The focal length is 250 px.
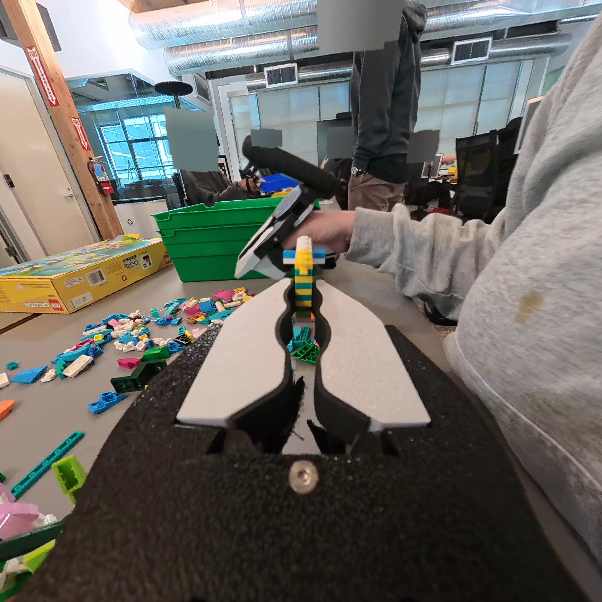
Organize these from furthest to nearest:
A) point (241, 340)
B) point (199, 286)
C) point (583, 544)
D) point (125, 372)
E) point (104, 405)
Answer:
point (199, 286)
point (125, 372)
point (104, 405)
point (583, 544)
point (241, 340)

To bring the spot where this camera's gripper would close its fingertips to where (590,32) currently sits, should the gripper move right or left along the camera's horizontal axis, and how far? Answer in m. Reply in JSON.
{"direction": "right", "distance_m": 0.195}

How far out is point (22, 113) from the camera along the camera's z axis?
11.123 feet

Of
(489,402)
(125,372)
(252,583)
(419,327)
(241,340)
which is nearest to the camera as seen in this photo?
(252,583)

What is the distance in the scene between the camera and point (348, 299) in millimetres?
110

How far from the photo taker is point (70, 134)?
8.714ft

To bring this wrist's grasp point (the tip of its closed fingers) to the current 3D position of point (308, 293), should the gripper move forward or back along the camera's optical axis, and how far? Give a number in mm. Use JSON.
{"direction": "back", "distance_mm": 22}

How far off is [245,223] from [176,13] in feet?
16.697

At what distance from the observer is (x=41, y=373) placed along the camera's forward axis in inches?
10.59

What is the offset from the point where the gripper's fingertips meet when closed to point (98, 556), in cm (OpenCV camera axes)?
(-3.2, 5.0, -10.4)

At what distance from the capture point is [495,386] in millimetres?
159

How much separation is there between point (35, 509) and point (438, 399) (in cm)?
19.2

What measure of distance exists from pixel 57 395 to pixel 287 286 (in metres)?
0.269

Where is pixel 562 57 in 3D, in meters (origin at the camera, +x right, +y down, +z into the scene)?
(4.726, -4.408, 4.573)

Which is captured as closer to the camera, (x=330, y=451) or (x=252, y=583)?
(x=252, y=583)

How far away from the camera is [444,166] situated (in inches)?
160.66

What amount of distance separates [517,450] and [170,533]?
0.639 feet

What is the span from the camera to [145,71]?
12.565 feet

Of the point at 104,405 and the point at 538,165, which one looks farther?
the point at 104,405

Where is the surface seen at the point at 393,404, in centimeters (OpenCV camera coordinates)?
(2.4, 2.8, 6.7)

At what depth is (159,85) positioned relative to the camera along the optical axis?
2756mm

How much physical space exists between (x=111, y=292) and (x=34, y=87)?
17.722 feet

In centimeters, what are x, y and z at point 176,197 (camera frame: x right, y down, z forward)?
(-218.7, -182.2, 445.5)

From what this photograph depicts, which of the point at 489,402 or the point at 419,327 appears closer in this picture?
the point at 489,402

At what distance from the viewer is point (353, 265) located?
1.666ft

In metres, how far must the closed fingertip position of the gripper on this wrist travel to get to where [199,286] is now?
0.377

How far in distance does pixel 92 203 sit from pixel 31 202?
136.2 centimetres
